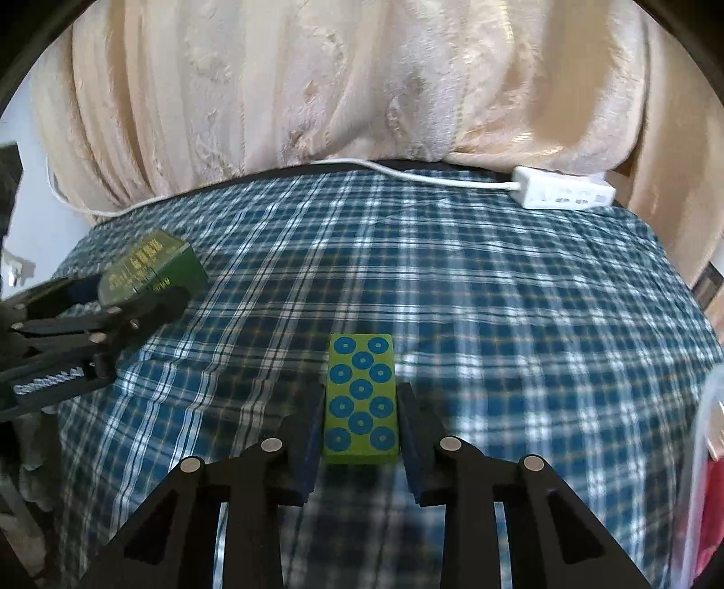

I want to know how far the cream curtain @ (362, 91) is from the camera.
10.0 inches.

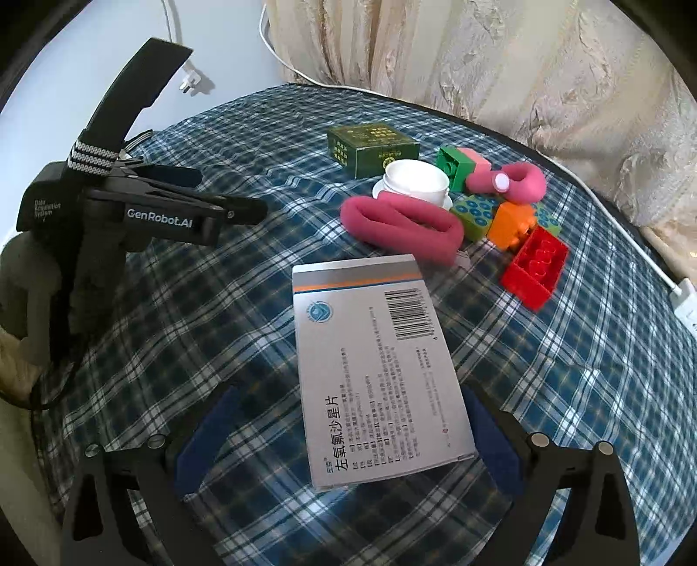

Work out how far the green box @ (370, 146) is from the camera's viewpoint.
7.7 inches.

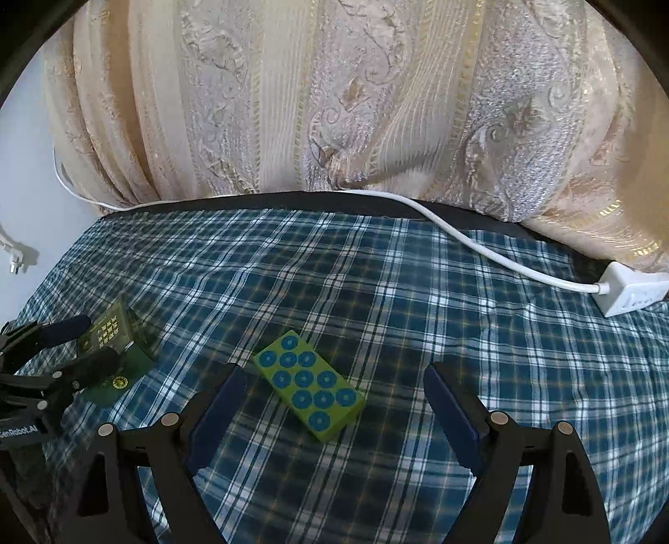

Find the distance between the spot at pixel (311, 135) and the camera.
9.1 inches.

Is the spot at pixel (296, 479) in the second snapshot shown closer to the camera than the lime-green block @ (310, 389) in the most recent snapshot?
Yes.

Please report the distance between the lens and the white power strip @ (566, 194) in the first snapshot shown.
9.9 inches.

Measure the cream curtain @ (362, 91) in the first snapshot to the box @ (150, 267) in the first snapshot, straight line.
11.9 inches.

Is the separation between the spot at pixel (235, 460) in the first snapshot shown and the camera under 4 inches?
Yes.

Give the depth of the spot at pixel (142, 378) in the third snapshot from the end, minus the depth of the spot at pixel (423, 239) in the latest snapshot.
-2.6 inches.

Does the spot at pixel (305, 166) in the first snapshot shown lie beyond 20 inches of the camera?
No.

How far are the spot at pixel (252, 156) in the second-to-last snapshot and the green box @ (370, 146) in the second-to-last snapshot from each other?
5.7 inches.

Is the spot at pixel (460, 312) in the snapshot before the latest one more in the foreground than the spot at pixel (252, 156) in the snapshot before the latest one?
Yes.

